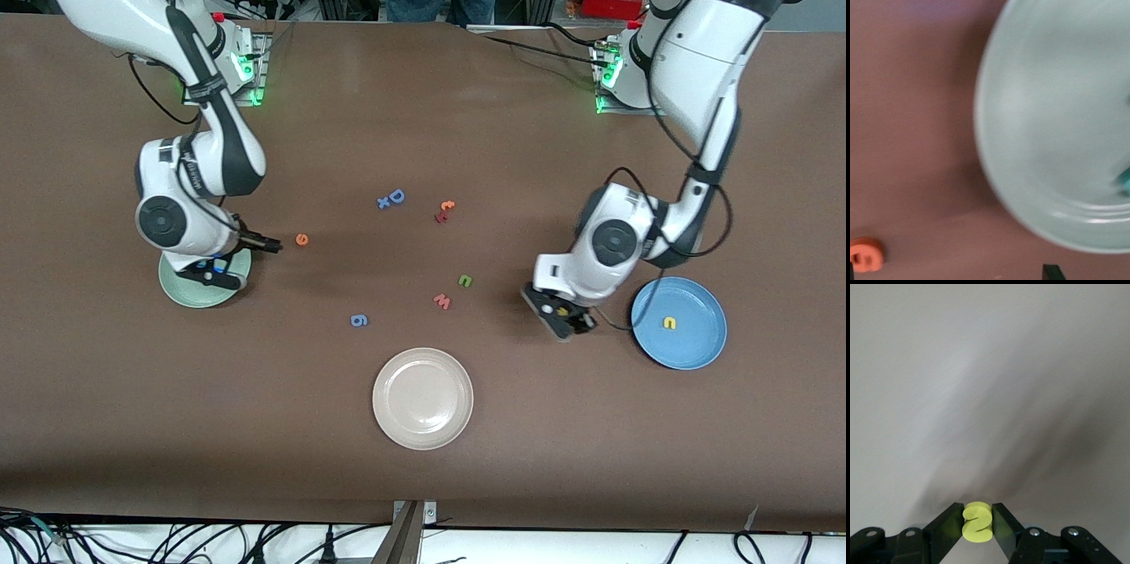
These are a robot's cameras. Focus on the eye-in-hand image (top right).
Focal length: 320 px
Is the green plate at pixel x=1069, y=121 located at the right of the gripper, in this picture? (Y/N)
Y
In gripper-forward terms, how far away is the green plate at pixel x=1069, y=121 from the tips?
around 1.5 inches
